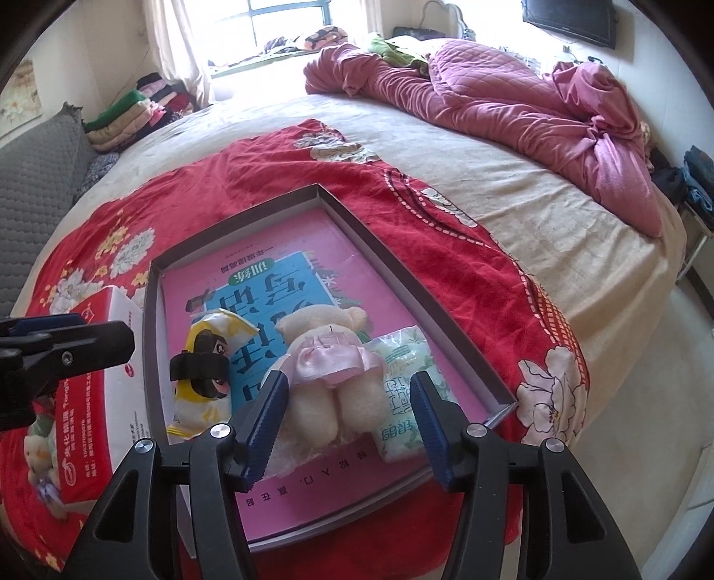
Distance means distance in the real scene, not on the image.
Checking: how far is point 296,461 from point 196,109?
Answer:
About 267.2 cm.
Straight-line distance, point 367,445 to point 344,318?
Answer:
About 8.4 cm.
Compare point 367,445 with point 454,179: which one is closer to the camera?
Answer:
Point 367,445.
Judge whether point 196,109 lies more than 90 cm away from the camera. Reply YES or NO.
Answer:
YES.
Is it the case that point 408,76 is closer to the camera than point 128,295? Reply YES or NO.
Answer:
NO.
